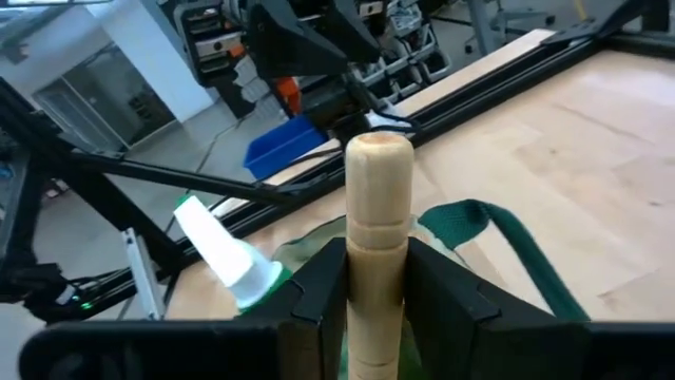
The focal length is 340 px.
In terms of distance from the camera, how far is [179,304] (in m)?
0.421

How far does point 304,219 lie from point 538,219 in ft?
0.850

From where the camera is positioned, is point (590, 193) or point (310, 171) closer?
point (590, 193)

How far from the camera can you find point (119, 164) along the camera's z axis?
1.497ft

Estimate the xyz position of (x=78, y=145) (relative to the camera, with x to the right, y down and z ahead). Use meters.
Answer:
(-0.354, -0.064, 0.457)

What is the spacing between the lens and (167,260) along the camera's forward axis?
52.4 centimetres

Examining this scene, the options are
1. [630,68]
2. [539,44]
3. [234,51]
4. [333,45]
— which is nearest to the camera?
[333,45]

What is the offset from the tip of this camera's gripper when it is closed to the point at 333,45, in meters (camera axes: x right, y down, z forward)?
(-0.014, -0.113, 0.110)

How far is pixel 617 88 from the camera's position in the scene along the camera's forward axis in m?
0.348

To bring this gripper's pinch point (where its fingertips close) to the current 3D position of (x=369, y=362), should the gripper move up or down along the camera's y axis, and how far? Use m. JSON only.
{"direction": "down", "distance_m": 0.033}

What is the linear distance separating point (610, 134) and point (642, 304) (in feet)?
0.563

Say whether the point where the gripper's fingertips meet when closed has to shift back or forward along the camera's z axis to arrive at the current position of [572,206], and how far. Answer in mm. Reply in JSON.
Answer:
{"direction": "forward", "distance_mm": 167}

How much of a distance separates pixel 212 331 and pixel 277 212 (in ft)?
1.431

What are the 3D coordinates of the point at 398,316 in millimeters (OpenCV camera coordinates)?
(17, 36, 98)

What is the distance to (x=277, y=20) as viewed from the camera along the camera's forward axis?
0.221 meters

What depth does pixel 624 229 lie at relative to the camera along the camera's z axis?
24.3cm

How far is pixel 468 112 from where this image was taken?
42.7cm

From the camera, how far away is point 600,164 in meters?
0.292

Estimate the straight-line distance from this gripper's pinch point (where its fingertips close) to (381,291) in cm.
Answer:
1.9

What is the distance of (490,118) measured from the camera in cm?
40.7

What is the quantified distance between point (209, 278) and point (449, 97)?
1.310ft

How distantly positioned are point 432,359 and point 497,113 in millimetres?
396

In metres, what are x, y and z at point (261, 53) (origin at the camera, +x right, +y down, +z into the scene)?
(-0.056, -0.099, 0.243)

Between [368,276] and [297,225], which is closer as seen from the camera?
[368,276]

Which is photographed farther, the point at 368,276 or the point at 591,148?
the point at 591,148

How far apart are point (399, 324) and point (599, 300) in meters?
0.194

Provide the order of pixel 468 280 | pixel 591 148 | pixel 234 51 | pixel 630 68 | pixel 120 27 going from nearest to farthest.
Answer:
pixel 468 280
pixel 234 51
pixel 591 148
pixel 630 68
pixel 120 27
